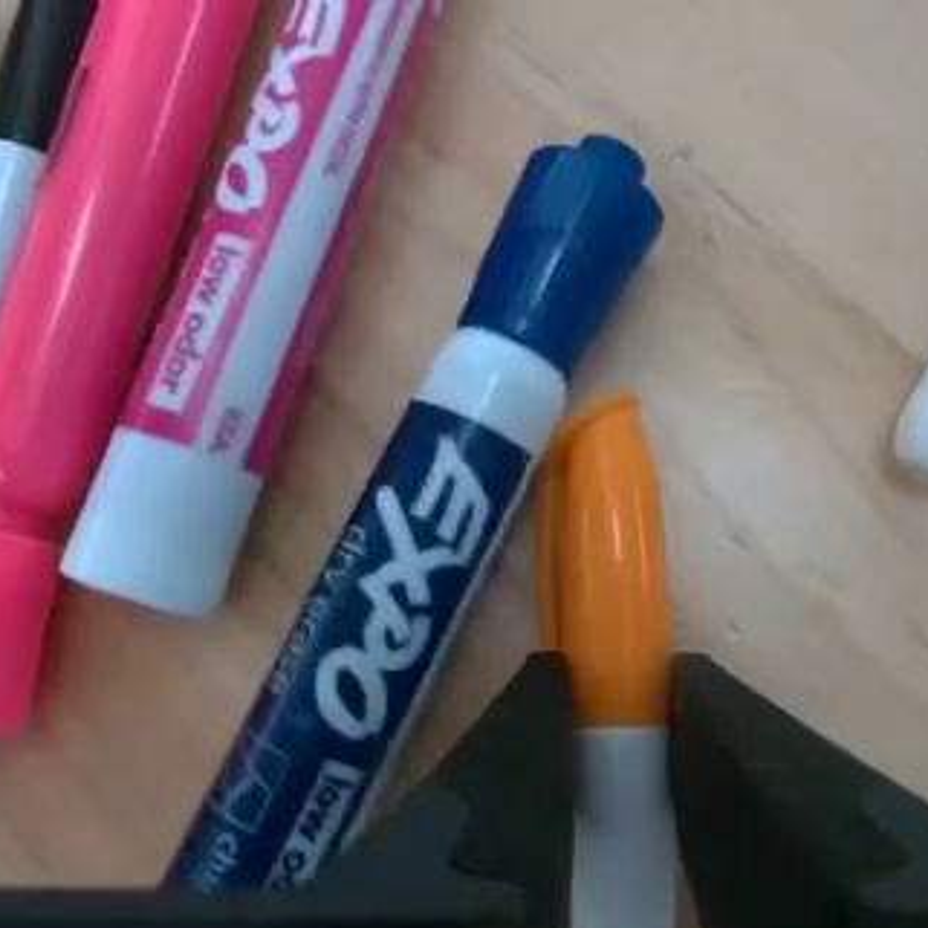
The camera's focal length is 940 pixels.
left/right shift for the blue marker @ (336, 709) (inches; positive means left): +1.2
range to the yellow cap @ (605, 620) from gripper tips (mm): 10
